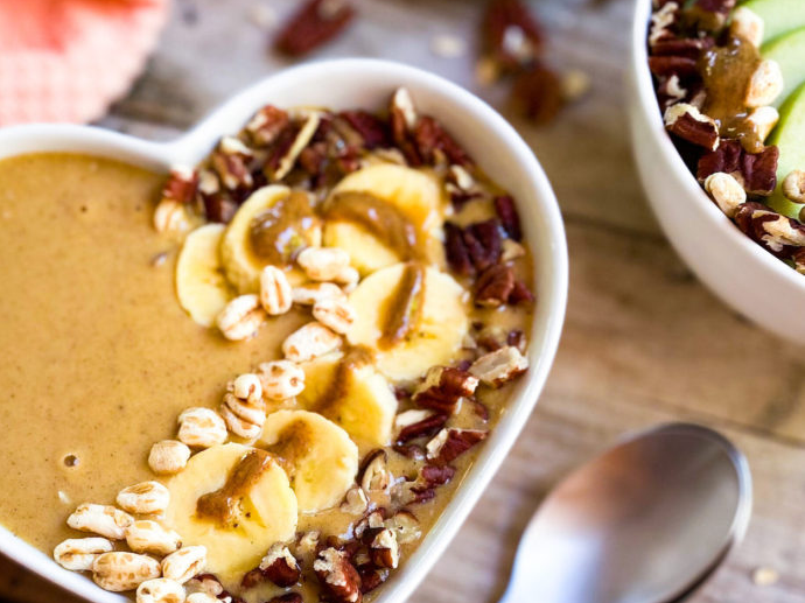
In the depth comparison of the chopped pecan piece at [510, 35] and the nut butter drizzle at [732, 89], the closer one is the nut butter drizzle.
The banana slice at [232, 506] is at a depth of 37.2 cm.
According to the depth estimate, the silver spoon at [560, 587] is 41.9 cm from the camera.
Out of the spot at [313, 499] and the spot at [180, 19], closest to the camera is the spot at [313, 499].
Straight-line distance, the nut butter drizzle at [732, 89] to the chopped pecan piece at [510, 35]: 9.4 cm.
